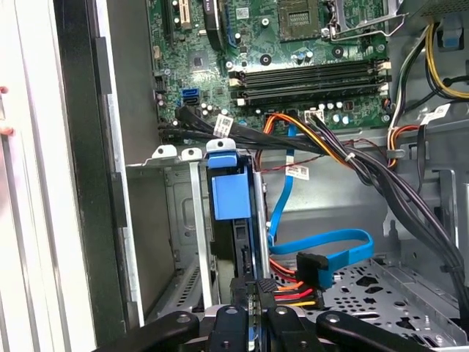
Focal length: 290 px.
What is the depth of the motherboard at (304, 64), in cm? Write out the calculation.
Physical span ≈ 24.2 cm
Edge pixels: (154, 64), (389, 64)
Span in pixels = 389 - 154 = 235 px
Distance from the camera = focal length × physical span / span in pixels = 290 × 24.2 / 235 = 29.9 cm
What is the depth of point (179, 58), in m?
0.312
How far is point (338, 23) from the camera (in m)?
0.294
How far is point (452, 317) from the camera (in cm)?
19.7
